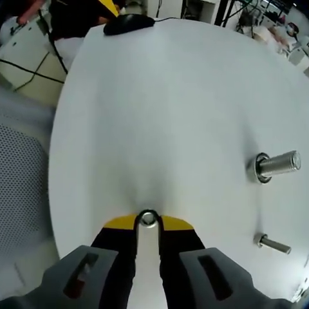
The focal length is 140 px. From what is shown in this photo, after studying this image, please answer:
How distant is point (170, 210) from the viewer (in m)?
0.122

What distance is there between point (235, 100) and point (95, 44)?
0.263 m

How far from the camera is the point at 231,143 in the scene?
13.9 centimetres

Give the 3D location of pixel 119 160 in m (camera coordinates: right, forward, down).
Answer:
(-0.035, 0.132, 0.006)

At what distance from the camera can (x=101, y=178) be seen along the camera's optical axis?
0.419ft

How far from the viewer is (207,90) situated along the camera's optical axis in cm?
15.5

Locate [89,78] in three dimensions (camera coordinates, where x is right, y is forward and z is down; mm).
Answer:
(-90, 157, -109)

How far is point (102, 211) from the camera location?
12.0cm

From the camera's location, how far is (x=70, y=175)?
0.418 feet

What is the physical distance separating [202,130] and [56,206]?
0.609ft

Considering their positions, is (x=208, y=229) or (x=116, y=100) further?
(x=116, y=100)

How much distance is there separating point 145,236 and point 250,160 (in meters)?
0.144

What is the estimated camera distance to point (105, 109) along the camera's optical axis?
0.145m

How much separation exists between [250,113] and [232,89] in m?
0.042

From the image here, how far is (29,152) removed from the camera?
12.0 cm
